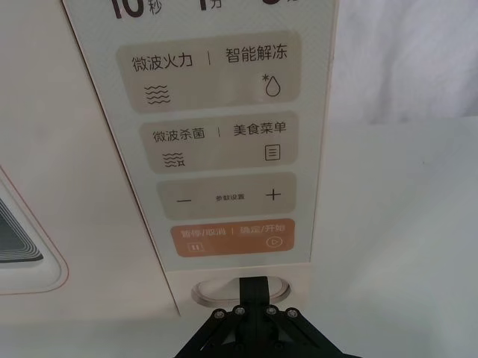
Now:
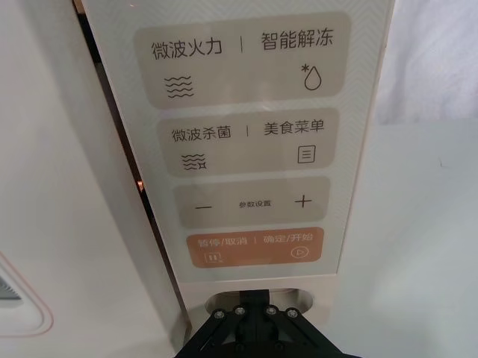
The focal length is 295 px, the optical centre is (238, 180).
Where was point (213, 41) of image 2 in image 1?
[184, 55]
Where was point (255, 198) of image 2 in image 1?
[230, 192]
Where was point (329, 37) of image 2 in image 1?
[284, 52]
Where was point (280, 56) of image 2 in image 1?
[243, 68]
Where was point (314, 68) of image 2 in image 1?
[273, 77]
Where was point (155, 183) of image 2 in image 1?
[141, 179]
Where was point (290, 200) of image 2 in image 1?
[262, 193]
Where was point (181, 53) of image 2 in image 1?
[158, 66]
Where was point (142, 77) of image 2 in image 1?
[125, 86]
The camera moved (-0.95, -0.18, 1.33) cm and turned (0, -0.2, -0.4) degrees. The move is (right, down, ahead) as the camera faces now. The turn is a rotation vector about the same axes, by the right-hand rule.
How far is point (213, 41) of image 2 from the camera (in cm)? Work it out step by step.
In image 1: (184, 55)
Lens distortion: small
Without the rotation = (184, 55) rotated by (0, 0.2, 0.4) degrees = (186, 55)
Parallax in x = 186 - 213 = -27 px
Pixels from centre = 186 - 238 = -52 px
Depth = (focal length * move right - pixels from centre * move ahead) / parallax = (295 * (-0.95) - (-52) * 1.33) / (-27) = (-280.25 - (-69.16)) / (-27) = -211.09 / (-27) = 7.8 cm
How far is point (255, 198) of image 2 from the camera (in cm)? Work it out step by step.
In image 1: (230, 192)
Lens distortion: small
Without the rotation = (230, 192) rotated by (0, 0.2, 0.4) degrees = (231, 192)
Parallax in x = 231 - 255 = -24 px
Pixels from centre = 231 - 238 = -7 px
Depth = (focal length * move right - pixels from centre * move ahead) / parallax = (295 * (-0.95) - (-7) * 1.33) / (-24) = (-280.25 - (-9.31)) / (-24) = -270.94 / (-24) = 11.3 cm
